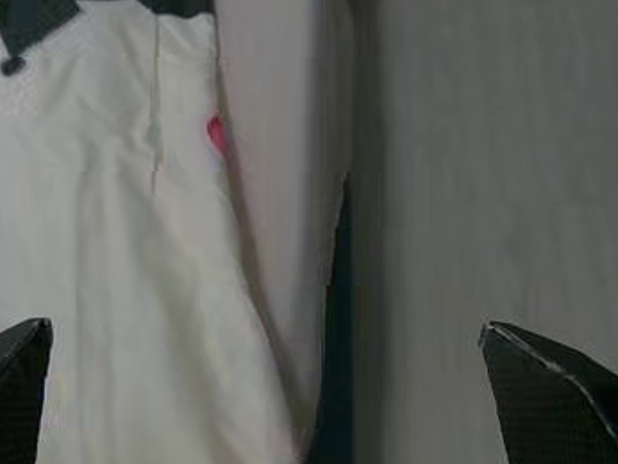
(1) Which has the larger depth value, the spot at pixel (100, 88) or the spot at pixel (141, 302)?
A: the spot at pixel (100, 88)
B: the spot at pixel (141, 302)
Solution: A: the spot at pixel (100, 88)
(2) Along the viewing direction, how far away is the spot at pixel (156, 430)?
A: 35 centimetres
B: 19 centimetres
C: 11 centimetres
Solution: A: 35 centimetres
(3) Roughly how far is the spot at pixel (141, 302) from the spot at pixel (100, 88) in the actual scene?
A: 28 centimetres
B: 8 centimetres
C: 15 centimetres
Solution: C: 15 centimetres
